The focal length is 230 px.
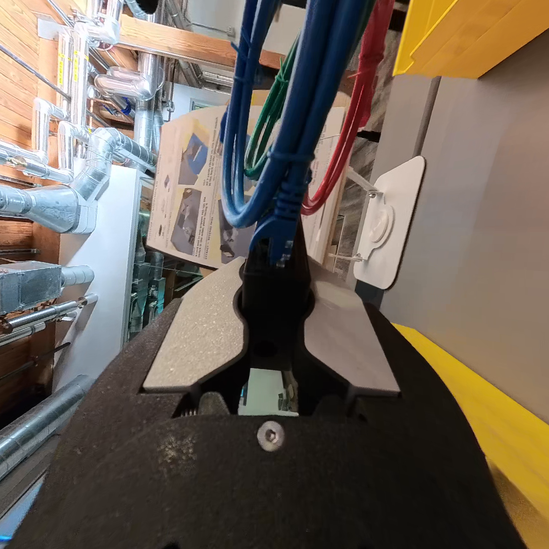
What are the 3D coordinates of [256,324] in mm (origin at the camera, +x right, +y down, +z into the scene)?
(-7, 20, 93)

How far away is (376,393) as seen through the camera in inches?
2.45

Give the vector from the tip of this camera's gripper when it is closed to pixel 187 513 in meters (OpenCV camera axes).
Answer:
(-0.014, 0.049, -0.105)

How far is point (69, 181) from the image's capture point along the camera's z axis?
217.9cm

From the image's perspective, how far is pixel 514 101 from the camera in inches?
9.38

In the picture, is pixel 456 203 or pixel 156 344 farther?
pixel 456 203

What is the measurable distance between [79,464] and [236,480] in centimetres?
3.4

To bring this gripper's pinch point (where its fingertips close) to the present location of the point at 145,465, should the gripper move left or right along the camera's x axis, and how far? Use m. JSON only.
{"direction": "left", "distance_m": 0.024}

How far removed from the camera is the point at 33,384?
2.802 meters

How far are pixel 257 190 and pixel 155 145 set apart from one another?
13.097 ft

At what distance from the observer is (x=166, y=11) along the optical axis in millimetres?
2737

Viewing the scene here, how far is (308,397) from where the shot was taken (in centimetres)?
8.3

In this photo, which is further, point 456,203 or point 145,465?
point 456,203

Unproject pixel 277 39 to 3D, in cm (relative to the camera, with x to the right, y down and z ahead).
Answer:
(4.8, -414.0, 406.0)

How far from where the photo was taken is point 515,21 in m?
0.212

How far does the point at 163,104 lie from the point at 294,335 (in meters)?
4.638

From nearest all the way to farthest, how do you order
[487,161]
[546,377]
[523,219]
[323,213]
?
[546,377]
[523,219]
[487,161]
[323,213]

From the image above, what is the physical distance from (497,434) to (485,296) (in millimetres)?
145

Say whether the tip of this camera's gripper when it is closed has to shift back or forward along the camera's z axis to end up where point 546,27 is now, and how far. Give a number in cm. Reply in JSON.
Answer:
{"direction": "forward", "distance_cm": 7.2}

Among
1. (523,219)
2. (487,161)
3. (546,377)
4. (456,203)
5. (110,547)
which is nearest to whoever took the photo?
(110,547)

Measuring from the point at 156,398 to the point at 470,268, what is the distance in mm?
316

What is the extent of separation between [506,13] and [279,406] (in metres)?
4.407

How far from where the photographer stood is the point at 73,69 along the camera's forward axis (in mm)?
2217

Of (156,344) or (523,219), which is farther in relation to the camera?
(523,219)

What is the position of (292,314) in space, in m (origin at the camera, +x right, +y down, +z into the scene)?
(0.007, 0.016, 0.090)

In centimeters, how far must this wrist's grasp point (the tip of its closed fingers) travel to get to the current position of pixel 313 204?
5.1

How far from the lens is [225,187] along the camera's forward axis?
0.380 ft
